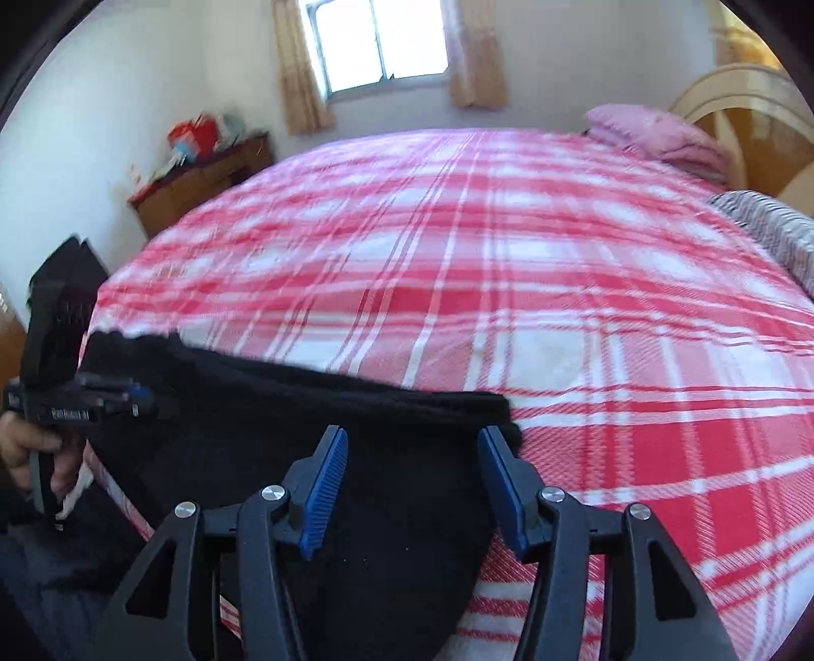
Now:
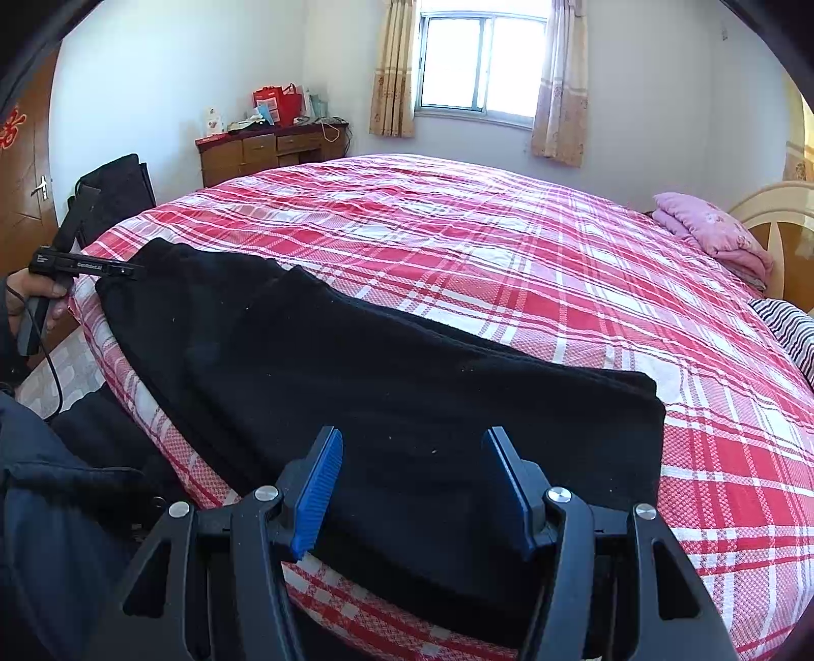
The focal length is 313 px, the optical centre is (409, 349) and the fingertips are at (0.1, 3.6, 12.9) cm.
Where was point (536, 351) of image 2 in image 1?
[385, 367]
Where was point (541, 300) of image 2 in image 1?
[411, 292]
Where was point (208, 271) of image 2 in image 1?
[128, 359]
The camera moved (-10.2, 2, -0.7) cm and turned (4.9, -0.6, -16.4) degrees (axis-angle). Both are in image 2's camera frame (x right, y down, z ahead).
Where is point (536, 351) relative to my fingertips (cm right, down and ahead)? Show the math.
In image 1: (385, 367)
Lens distortion: small
Corrected for the turn = (385, 367) rotated by (-4.9, 0.6, 16.4) degrees = (380, 387)
Disparity in x = 380 - 536 = -156 px
Pixels from centre = 380 - 409 = -29 px
Depth = (focal length × move right - pixels from centre × move ahead) / disparity = (313 × (-10.2) - (-29) × (-0.7)) / (-156) = (-3192.6 - 20.3) / (-156) = -3212.9 / (-156) = 20.6 cm
Right of the camera ≈ 8.8 cm
Down from the camera ≈ 0.1 cm
Offset = (right, down, depth) - fingertips = (8.8, 0.1, 20.6) - (0.1, 3.6, 12.9) = (8.7, -3.5, 7.7) cm
Between the fingers? no
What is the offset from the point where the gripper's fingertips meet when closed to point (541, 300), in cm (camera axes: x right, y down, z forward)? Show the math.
In image 1: (411, 292)
Lens distortion: too large to triangulate
Depth ≈ 25.9 cm
Right of the camera ≈ 11.7 cm
Down from the camera ≈ -4.4 cm
Offset = (right, down, depth) - fingertips = (11.7, -4.4, 25.9) - (0.1, 3.6, 12.9) = (11.6, -8.0, 13.0) cm
Between the fingers? no
